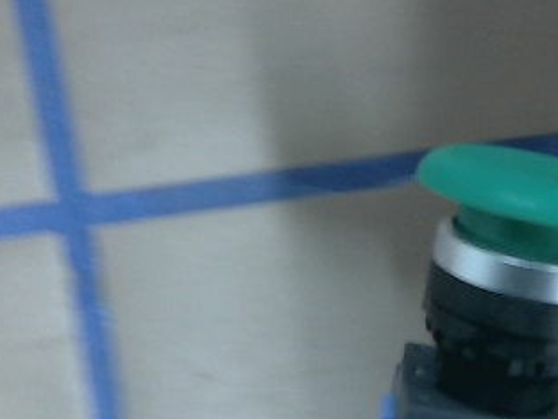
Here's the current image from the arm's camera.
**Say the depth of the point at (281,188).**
approx. 0.253 meters

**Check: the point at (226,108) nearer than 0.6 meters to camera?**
yes

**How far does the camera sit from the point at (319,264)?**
approx. 0.258 meters

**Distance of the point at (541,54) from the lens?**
approx. 0.240 meters

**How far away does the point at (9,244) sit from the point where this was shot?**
approx. 0.262 meters

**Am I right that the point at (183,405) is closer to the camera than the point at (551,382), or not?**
no

